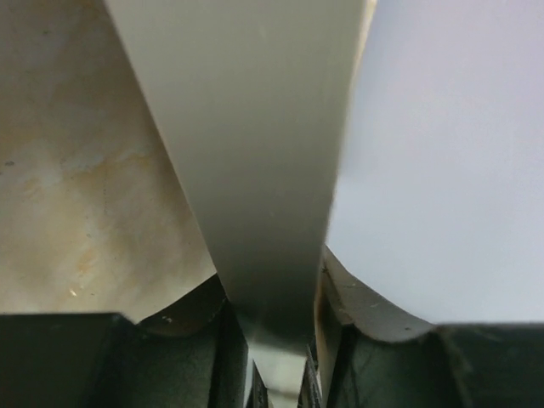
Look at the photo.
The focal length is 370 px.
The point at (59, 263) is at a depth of 181 mm.
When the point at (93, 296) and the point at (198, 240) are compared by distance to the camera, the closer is the point at (93, 296).
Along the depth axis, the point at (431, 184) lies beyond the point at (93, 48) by 533 mm.
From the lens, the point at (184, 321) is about 73 mm away.
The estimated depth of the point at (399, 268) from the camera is 805 mm.
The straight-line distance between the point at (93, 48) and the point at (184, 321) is 130 mm.
